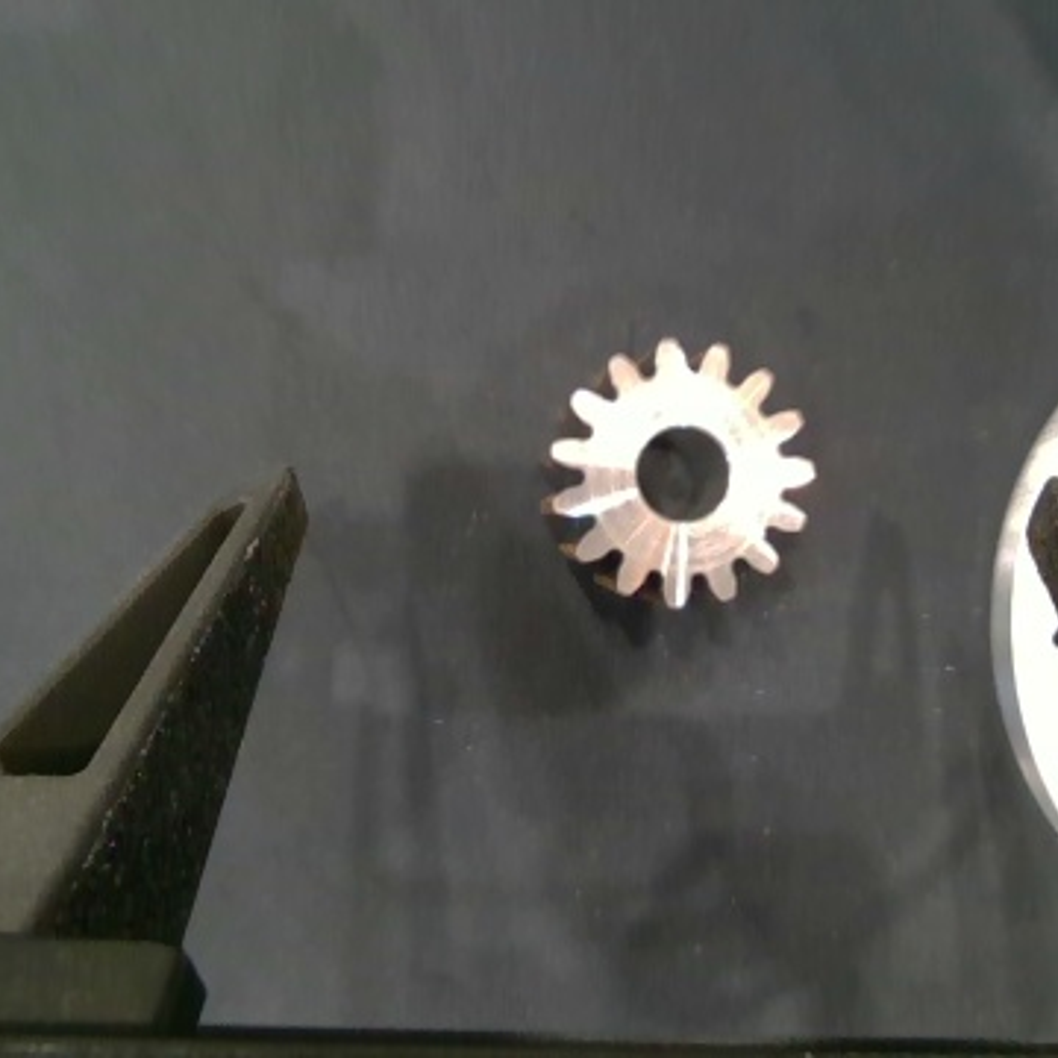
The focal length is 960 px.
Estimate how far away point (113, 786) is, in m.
0.077
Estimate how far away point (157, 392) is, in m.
0.165
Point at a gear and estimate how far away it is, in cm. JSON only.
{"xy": [668, 545], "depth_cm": 15.8}
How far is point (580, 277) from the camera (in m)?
0.175
